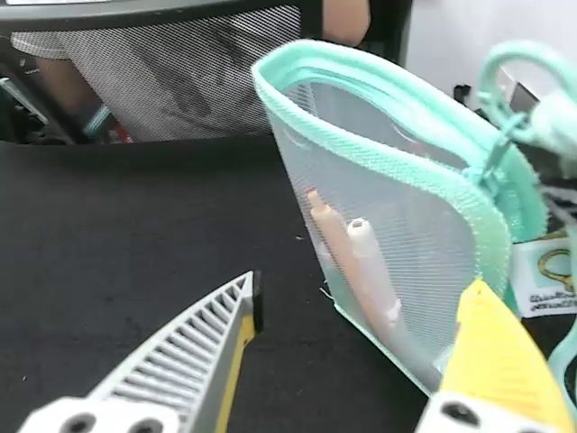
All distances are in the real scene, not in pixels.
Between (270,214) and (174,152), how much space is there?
160 millimetres

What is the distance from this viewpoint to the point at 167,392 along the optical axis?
0.266 ft

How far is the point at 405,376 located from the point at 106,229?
0.962ft

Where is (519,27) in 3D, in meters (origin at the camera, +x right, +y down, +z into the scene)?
(0.896, -0.684, 1.526)

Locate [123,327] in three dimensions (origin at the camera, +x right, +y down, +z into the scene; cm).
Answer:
(-12.0, 8.9, 31.6)

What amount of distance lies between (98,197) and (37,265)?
94 mm

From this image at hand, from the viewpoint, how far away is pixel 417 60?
207.6cm

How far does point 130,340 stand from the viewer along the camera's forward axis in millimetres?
308

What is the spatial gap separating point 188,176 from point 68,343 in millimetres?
206

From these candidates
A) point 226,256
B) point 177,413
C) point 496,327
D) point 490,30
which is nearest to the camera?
point 177,413

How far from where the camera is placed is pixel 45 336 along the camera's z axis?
314mm

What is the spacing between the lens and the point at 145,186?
441mm

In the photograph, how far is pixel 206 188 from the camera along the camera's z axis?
1.427ft

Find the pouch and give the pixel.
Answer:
(397, 189)

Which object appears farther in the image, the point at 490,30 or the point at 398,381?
the point at 490,30

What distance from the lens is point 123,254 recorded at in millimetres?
371

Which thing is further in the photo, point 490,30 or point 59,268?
point 490,30

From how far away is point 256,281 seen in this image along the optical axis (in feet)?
0.385
